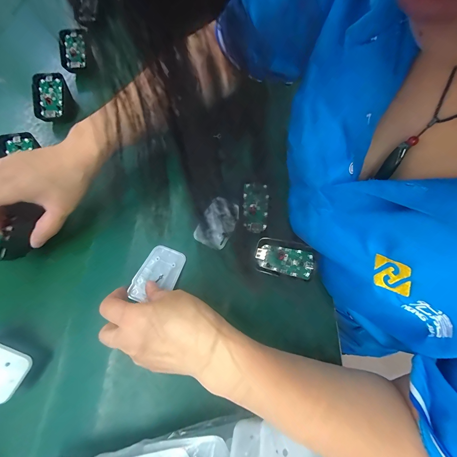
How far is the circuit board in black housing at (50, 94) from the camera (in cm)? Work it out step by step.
Endpoints: (49, 73), (48, 122)
Physical size ≈ 7.3 cm
Size in pixels = √((49 - 48)² + (122 - 73)²) = 49 px
Focal length ≈ 230 px
Distance = focal length · physical size / size in pixels = 230 · 7.3 / 49 = 34.3 cm
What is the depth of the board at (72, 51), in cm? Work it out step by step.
Endpoints: (71, 29), (75, 73)
Physical size ≈ 7.5 cm
Size in pixels = √((75 - 71)² + (73 - 29)²) = 44 px
Distance = focal length · physical size / size in pixels = 230 · 7.5 / 44 = 39.2 cm
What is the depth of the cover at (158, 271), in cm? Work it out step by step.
Endpoints: (165, 246), (139, 302)
Physical size ≈ 7.2 cm
Size in pixels = √((165 - 139)² + (302 - 246)²) = 62 px
Distance = focal length · physical size / size in pixels = 230 · 7.2 / 62 = 26.7 cm
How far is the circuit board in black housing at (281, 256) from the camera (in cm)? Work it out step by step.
Endpoints: (254, 253), (316, 264)
Physical size ≈ 7.3 cm
Size in pixels = √((316 - 254)² + (264 - 253)²) = 63 px
Distance = focal length · physical size / size in pixels = 230 · 7.3 / 63 = 26.7 cm
